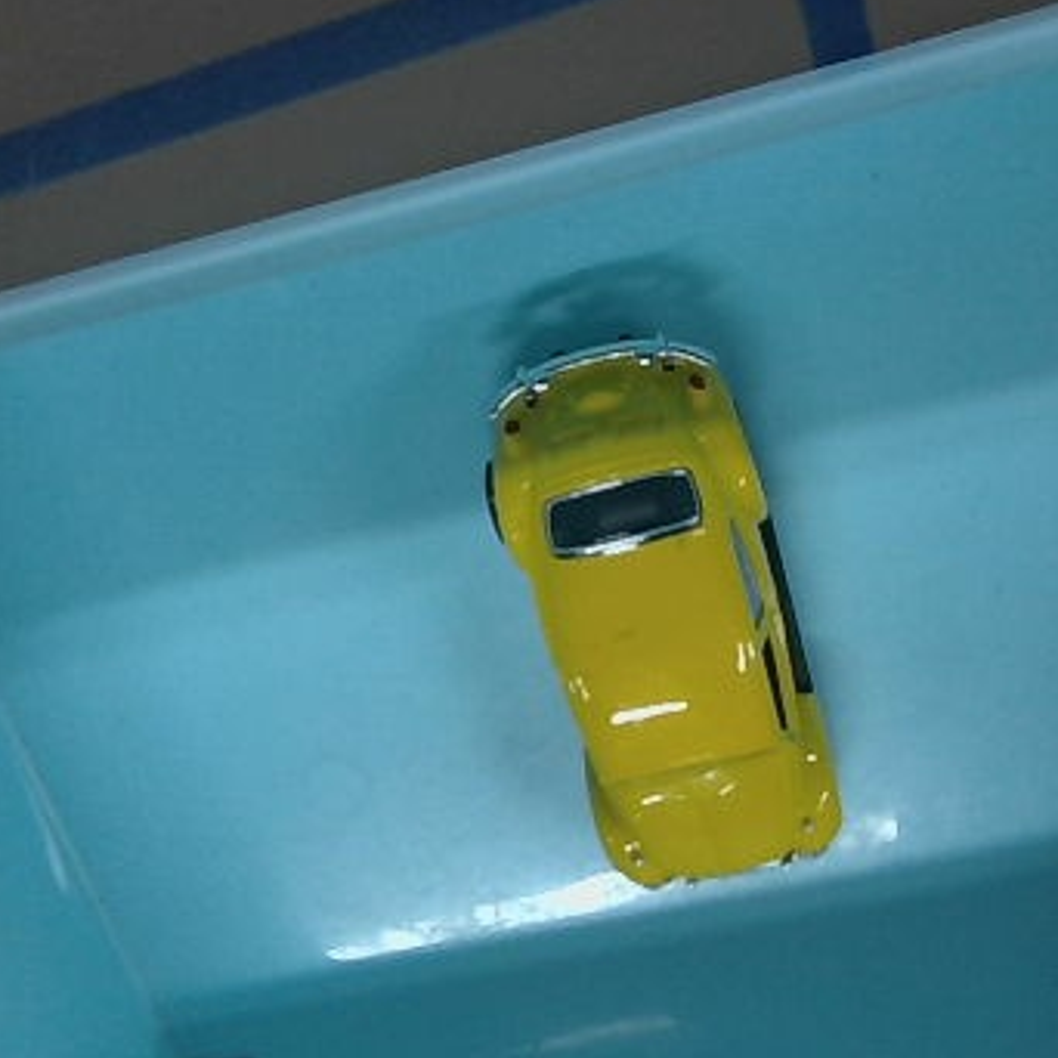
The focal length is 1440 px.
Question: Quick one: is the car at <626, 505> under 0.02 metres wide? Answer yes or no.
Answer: No.

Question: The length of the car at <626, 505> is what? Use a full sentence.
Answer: The longest measurement of the car at <626, 505> is around 0.102 metres.

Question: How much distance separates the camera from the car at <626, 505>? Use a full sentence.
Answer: The car at <626, 505> lies at roughly 0.234 metres from the camera.

